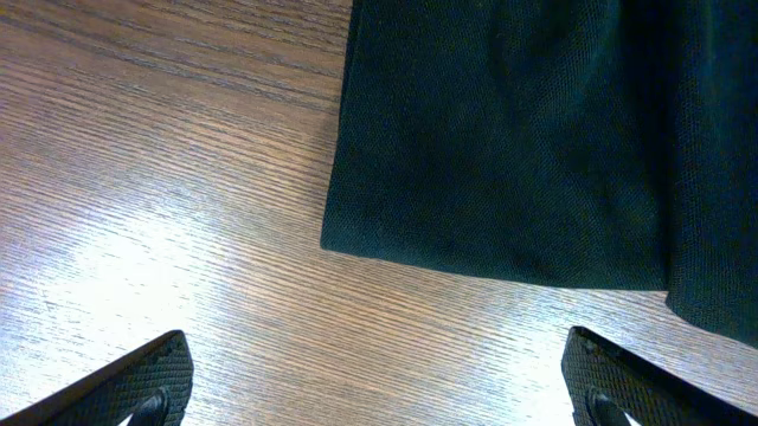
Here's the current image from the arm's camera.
gripper to the black fabric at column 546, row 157: go left or go right?
a. left
b. right
Answer: b
how far forward must the claw go to be level with the black fabric
a. 5.2 cm
b. 3.6 cm
Answer: a
